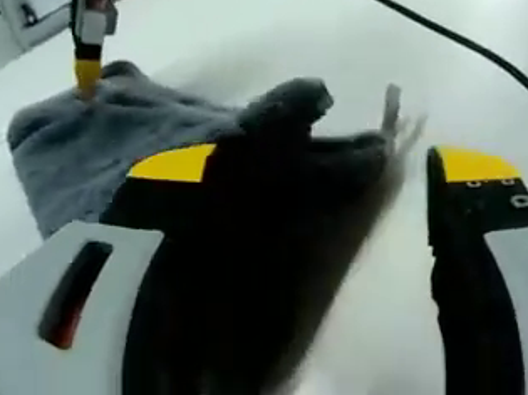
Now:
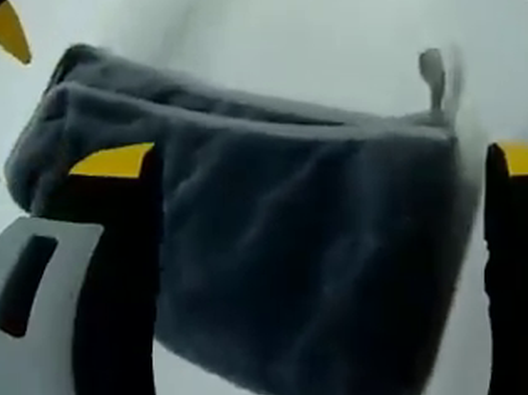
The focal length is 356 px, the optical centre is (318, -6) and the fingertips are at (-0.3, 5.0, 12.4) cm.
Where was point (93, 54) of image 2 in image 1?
[131, 71]
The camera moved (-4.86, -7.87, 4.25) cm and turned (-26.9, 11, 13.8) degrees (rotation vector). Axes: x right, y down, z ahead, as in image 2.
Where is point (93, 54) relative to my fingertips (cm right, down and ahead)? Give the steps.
In image 1: (131, 71)
Lens distortion: significant, but it mostly cancels in the depth
With the camera's turn undone = (131, 71) rotated by (26.9, -11, -13.8) degrees = (45, -42)
Parallax in y = -42 - 54 = -96 px
Pixels from centre = -42 - (-6) = -36 px
Depth = (focal length × move down - pixels from centre × move ahead) / parallax = (356 × (-7.87) - (-36) × 4.25) / (-96) = (-2801.72 - (-153)) / (-96) = -2648.72 / (-96) = 27.6 cm
Right of the camera ≈ -20.7 cm
Down from the camera ≈ 5.5 cm
Offset = (right, down, depth) - fingertips = (-20.7, 5.5, 27.6) - (-0.3, 5.0, 12.4) = (-20.4, 0.5, 15.2) cm
Between the fingers? no
